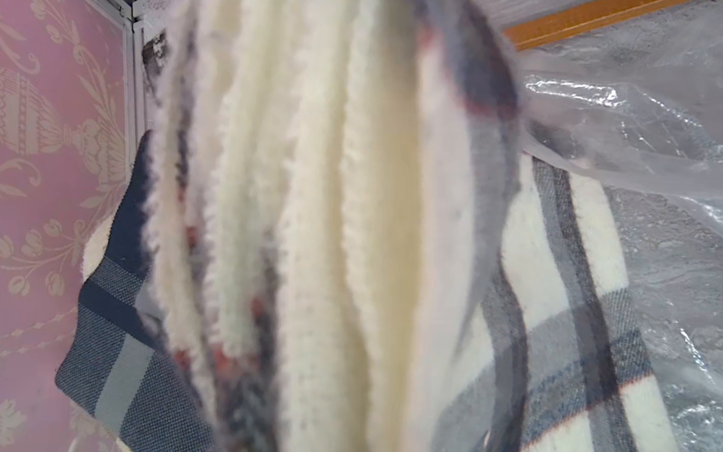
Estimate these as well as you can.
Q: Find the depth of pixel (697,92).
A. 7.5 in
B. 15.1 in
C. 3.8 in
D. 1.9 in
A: B.
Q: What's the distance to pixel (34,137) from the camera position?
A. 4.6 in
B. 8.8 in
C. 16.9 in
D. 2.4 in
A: C.
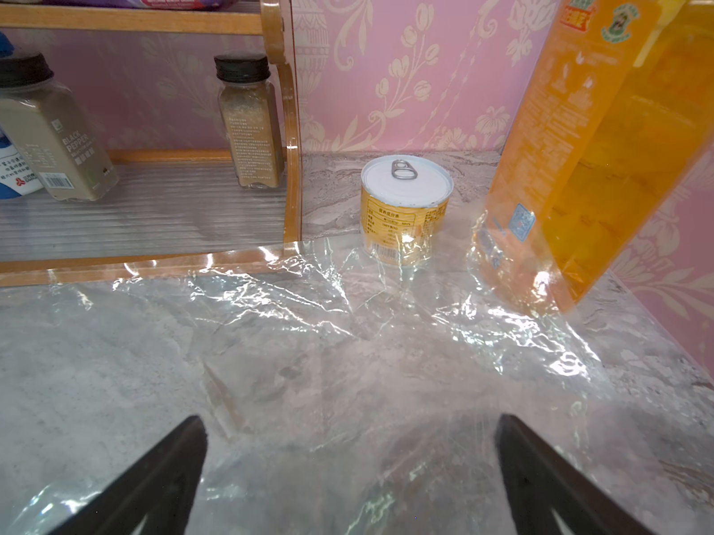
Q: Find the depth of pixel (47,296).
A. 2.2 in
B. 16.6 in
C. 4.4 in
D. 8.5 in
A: D.
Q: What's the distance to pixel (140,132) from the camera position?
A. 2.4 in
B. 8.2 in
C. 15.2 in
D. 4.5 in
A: C.
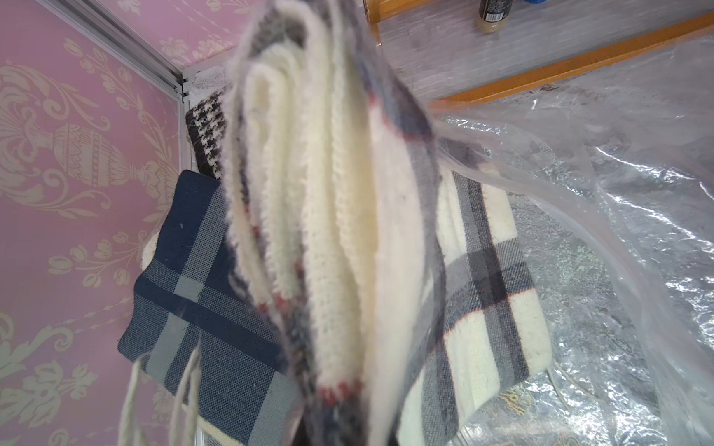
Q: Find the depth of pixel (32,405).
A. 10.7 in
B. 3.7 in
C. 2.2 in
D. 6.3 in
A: A.
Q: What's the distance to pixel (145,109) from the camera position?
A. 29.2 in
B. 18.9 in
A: B.
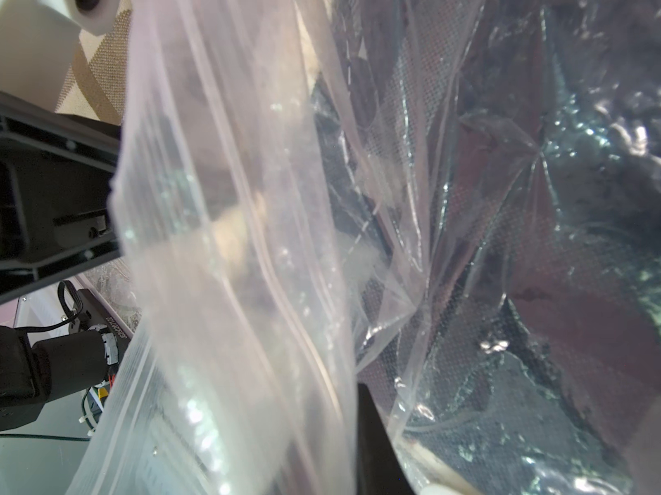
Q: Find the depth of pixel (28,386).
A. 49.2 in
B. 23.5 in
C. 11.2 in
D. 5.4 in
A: C.
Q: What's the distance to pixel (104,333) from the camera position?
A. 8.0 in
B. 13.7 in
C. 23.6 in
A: B.
